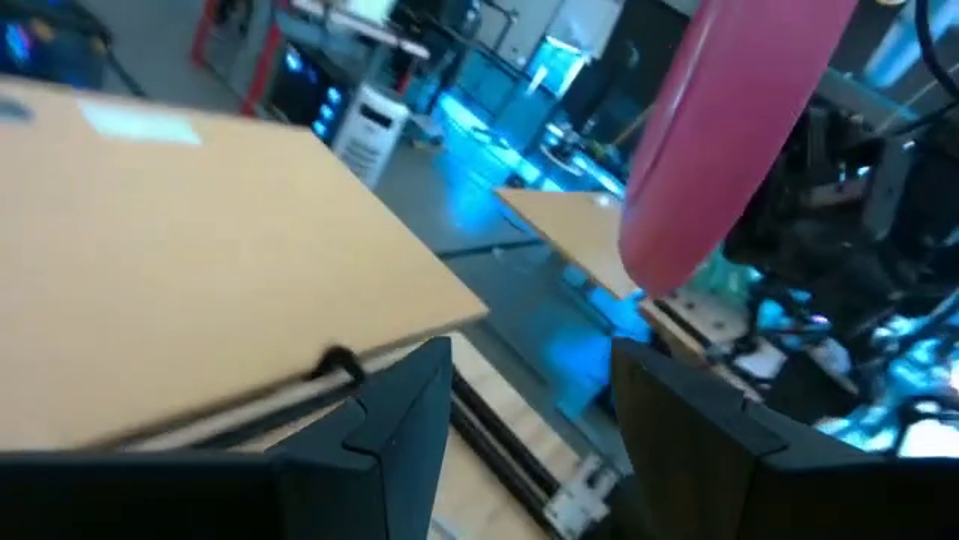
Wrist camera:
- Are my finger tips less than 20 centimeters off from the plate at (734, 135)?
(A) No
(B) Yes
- B
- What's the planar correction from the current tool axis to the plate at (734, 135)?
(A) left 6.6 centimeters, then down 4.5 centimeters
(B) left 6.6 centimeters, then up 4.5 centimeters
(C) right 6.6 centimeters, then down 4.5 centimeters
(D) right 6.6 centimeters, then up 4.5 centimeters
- D
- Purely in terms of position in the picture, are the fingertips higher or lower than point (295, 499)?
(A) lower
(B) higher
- B
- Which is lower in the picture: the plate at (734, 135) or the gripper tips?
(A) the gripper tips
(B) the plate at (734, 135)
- A
